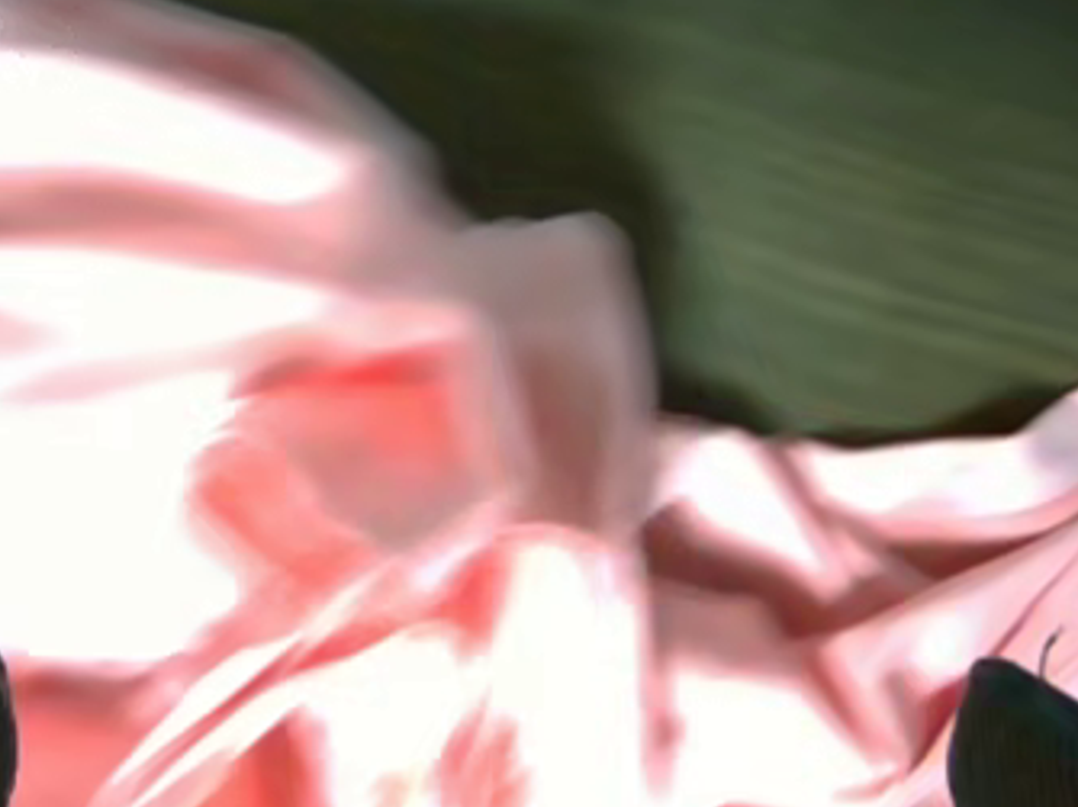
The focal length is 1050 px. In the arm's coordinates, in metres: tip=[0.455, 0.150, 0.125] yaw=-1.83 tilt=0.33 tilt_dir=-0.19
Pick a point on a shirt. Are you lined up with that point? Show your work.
Shirt: pixel (426, 490)
Spot straight below the gripper: (495, 525)
Error right in the picture: about -0.011 m
Error up in the picture: about 0.005 m
Picture right, in the arm's axes = (cos(yaw), sin(yaw)) = (cos(-1.83), sin(-1.83)) = (-0.256, -0.967)
Picture up, in the arm's axes = (-sin(yaw), cos(yaw)) = (0.967, -0.256)
Move = error right * picture right + error up * picture up = -0.011 * (-0.256, -0.967) + 0.005 * (0.967, -0.256) = (0.008, 0.009) m
Target = tip + move = (0.455, 0.150) + (0.008, 0.009) = (0.463, 0.159) m
Length of the move = sqrt(0.008^2 + 0.009^2) = 0.012 m
Lined up (within 0.02 m)? 0.012 < 0.02, so yes
